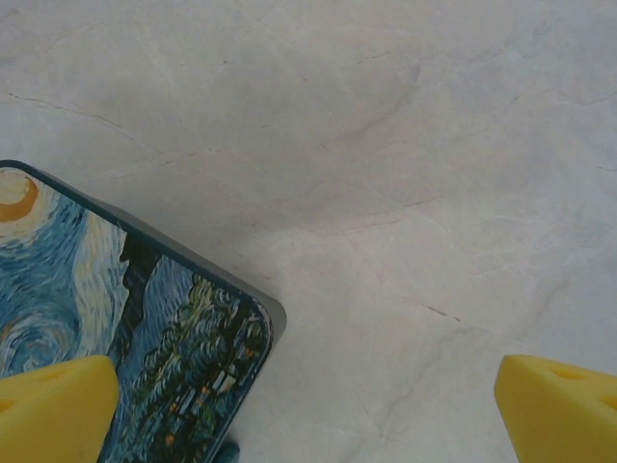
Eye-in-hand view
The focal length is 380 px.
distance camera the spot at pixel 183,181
21.6 centimeters
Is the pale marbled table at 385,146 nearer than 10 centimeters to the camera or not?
No
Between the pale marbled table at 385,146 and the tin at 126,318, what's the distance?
15.7 centimeters
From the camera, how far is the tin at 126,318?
13.0 centimeters
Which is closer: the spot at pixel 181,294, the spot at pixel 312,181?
The spot at pixel 181,294
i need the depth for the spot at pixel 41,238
13.6 centimeters
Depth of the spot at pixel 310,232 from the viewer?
20.7 centimeters
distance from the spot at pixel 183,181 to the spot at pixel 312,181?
7.4 centimeters
